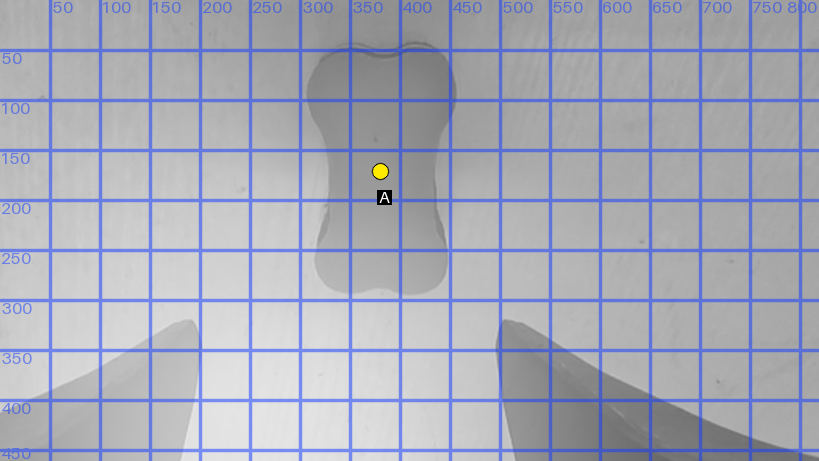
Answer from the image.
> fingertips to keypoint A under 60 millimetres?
yes
